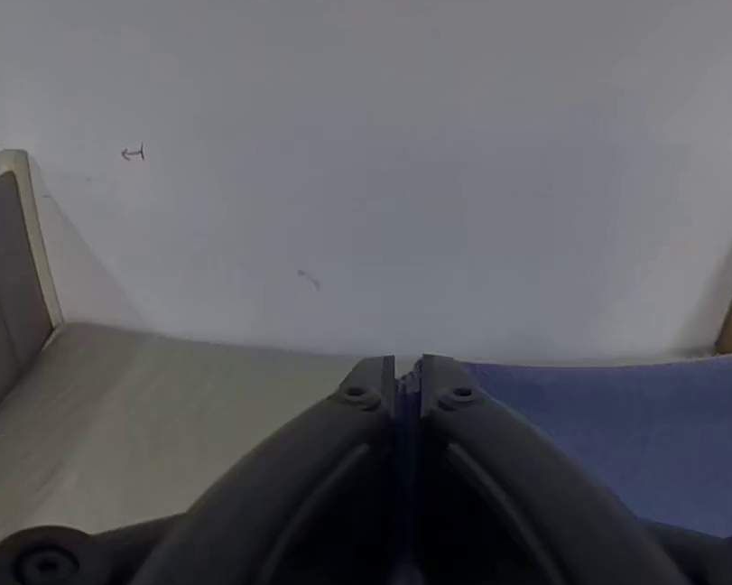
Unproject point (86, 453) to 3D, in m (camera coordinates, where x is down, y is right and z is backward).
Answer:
(0.296, -0.461, -0.778)

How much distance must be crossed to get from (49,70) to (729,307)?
150.9cm

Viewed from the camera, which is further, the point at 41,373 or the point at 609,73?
the point at 41,373

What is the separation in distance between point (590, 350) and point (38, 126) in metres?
1.225

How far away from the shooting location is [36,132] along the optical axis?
2.812ft

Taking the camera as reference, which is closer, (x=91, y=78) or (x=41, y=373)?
(x=91, y=78)

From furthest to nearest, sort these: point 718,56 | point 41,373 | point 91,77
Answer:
point 41,373 > point 91,77 > point 718,56

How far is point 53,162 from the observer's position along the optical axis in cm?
88.9

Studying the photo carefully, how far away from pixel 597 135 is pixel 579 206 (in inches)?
5.32

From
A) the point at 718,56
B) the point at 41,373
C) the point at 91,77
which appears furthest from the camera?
the point at 41,373

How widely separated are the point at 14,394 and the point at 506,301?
0.974 metres

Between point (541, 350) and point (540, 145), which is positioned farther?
point (541, 350)

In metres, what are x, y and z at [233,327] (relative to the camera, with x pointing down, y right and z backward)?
(0.080, -0.274, -1.063)

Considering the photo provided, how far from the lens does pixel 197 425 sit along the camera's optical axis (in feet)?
2.847

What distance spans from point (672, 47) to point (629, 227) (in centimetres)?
34.7

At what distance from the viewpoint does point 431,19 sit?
0.703 m

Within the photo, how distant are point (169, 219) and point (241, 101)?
0.282 metres

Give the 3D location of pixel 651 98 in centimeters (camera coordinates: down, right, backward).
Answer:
(-31.0, 49.4, -74.3)

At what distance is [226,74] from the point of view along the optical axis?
0.775 meters

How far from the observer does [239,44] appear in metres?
0.746

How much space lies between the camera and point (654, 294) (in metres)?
0.967

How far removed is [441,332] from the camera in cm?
103.1

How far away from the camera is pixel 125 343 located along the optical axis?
102.8 cm
